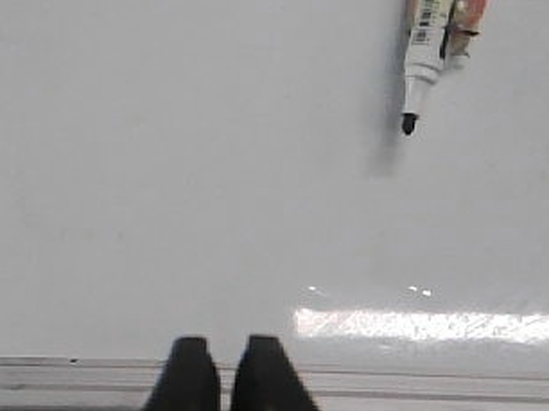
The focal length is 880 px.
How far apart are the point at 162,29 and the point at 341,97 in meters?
0.077

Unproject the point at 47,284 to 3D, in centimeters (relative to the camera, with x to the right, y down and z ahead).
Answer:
(-8.5, 2.9, 32.9)

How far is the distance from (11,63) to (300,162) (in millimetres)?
122

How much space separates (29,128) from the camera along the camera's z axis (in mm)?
341

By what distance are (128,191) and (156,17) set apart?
73 millimetres

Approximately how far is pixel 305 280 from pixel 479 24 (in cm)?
12.6

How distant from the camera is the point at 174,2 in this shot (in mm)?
356

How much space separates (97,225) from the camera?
13.16 inches

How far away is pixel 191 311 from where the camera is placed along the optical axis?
0.329 meters

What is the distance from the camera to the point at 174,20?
354mm

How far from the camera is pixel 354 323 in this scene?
13.07 inches

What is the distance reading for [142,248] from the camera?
33.3cm

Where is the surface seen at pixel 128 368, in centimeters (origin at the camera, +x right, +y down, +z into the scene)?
(-5.3, 5.9, 32.3)

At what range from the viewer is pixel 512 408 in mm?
327

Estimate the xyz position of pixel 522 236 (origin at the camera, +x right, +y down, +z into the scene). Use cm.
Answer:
(9.3, 1.1, 34.1)

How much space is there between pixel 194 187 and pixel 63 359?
0.080 m

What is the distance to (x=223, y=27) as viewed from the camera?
35.4 cm

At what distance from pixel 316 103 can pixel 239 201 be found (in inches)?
1.98
